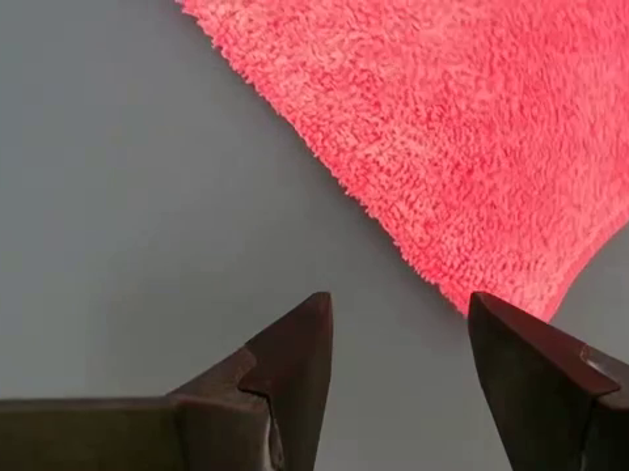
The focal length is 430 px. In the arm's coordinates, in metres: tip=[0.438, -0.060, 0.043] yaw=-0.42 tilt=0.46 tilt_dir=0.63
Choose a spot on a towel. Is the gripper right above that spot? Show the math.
Towel: at (507, 118)
Where the gripper would land: (361, 299)
Error right in the image ≈ 0.047 m
Error up in the image ≈ 0.064 m
Image right, in the arm's axes = (cos(yaw), sin(yaw)) = (cos(-0.42), sin(-0.42)) = (0.913, -0.408)
Image up, in the arm's axes = (-sin(yaw), cos(yaw)) = (0.408, 0.913)
Move = error right × image right + error up × image up = 0.047 × (0.913, -0.408) + 0.064 × (0.408, 0.913) = (0.069, 0.039) m
Goal = tip + move = (0.438, -0.060) + (0.069, 0.039) = (0.507, -0.021) m
Distance to move = √(0.069² + 0.039²) = 0.079 m
Lined up (within 0.02 m)? 0.079 ≥ 0.02, so no
